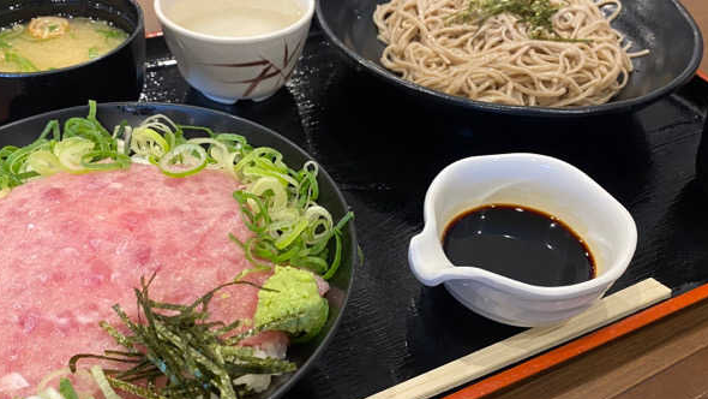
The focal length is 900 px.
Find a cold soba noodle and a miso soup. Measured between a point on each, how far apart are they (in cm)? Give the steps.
Cold soba noodle: at (508, 42), depth: about 52.9 cm
Miso soup: at (43, 45), depth: about 46.9 cm
Gap across the image: about 25.4 cm
Depth gap = 52.9 - 46.9 = 6.0 cm
Straight-line distance = sqrt(gap across the image^2 + depth gap^2) = sqrt(25.4^2 + 6.0^2) = 26.1 cm
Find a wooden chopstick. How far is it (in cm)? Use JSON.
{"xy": [441, 380], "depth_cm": 35.8}
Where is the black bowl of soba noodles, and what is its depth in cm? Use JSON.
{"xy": [505, 27], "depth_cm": 53.8}
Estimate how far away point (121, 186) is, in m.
0.38
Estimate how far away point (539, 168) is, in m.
0.41
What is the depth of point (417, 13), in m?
0.55
